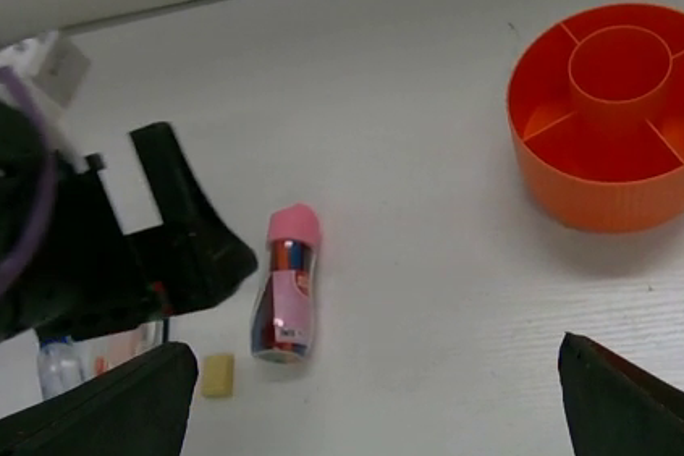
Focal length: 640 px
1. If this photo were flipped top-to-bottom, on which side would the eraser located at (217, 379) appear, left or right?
left
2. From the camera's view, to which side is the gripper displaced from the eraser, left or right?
right
